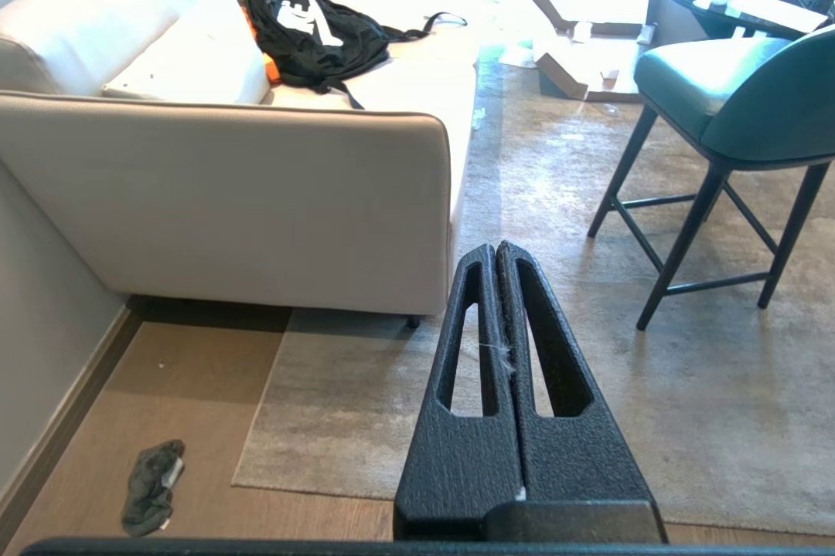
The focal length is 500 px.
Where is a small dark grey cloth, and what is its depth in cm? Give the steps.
Position in the image: (152, 486)
Opposite edges: (128, 481), (172, 492)
Apparent span = sqrt((172 - 128)**2 + (492 - 481)**2) = 45 px
Physical span ~ 9.8 cm
Distance = focal length * physical span / apparent span = 500 * 9.8 / 45 = 108.9 cm
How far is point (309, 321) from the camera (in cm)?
134.8
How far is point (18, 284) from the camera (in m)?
0.993
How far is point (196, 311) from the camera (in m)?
1.374
